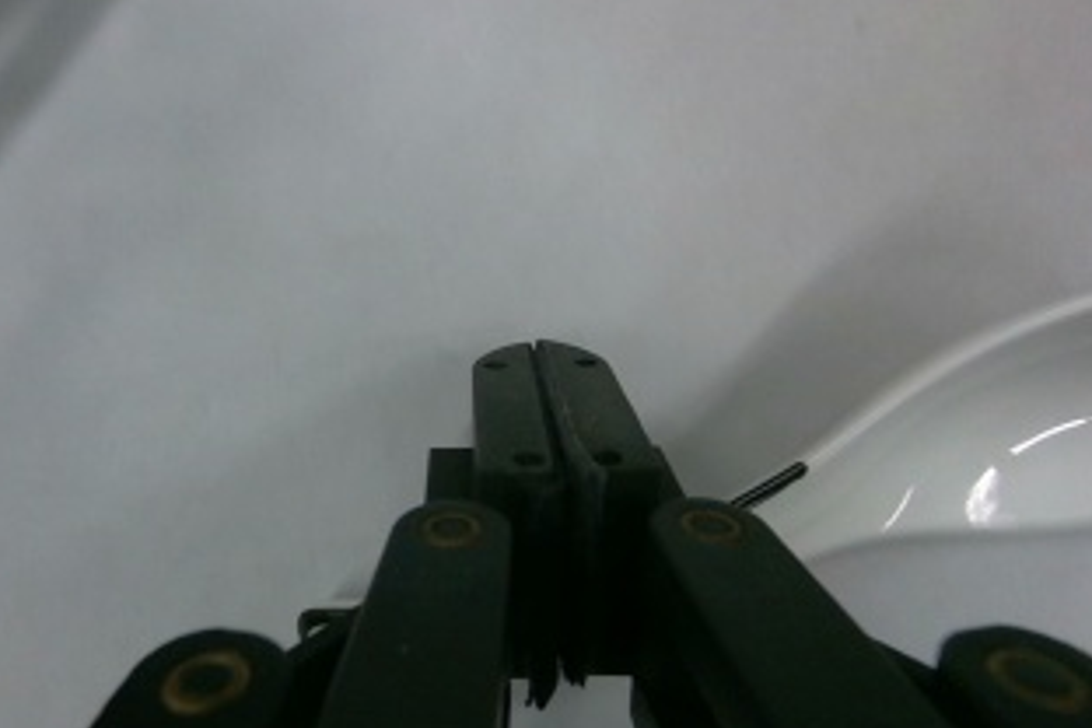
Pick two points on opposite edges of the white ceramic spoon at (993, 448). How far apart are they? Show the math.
True size ≈ 2.9 cm
Opposite edges: (975, 341), (1007, 531)
Size in pixels = √((1007 − 975)² + (531 − 341)²) = 193 px
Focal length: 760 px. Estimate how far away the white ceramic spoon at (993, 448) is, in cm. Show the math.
Depth = focal length × true size / size in pixels = 760 × 2.9 / 193 = 11.4 cm
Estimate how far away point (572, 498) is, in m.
0.075
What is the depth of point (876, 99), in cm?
11.8
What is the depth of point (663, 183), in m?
0.116
